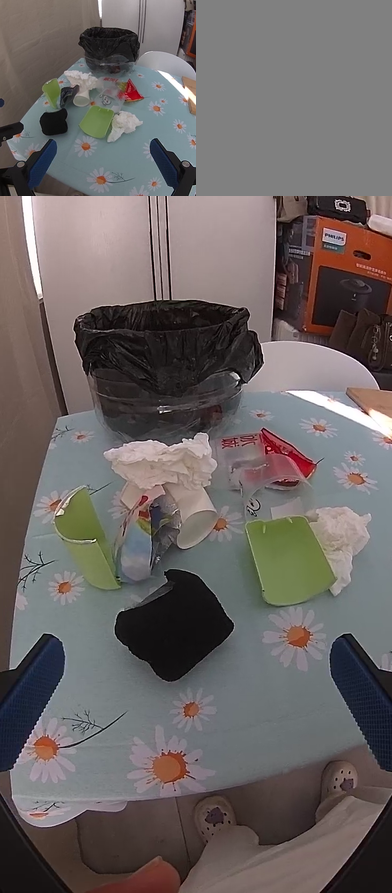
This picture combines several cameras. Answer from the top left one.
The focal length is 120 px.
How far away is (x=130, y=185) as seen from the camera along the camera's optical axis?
19.8 cm

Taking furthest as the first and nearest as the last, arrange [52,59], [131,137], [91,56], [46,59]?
[52,59] > [46,59] > [91,56] > [131,137]

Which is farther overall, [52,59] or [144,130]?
[52,59]

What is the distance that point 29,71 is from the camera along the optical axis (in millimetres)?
573

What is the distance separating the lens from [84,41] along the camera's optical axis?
1.311 feet

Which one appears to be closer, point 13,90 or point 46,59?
point 13,90

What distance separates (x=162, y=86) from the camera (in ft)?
1.457

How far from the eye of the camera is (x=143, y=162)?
0.773ft

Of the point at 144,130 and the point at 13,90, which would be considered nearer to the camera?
the point at 144,130

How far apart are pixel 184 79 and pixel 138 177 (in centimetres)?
51.7

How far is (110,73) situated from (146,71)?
0.679ft

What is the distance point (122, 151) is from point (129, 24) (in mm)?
1407

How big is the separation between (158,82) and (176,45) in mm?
1080

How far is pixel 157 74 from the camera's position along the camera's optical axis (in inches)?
20.28

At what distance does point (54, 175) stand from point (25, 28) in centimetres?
66.5

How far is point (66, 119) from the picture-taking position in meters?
0.351

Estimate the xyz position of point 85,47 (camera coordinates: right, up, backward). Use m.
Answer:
(-0.049, 0.193, -0.411)

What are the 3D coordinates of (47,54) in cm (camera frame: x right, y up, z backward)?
(-32.8, 28.8, -66.9)

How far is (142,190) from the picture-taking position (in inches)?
7.19

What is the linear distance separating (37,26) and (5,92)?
407 millimetres

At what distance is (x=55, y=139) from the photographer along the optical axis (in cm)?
30.1

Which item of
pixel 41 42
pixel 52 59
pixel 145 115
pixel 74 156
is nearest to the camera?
pixel 74 156

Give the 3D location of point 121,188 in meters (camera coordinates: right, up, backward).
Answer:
(0.052, -0.201, -0.196)
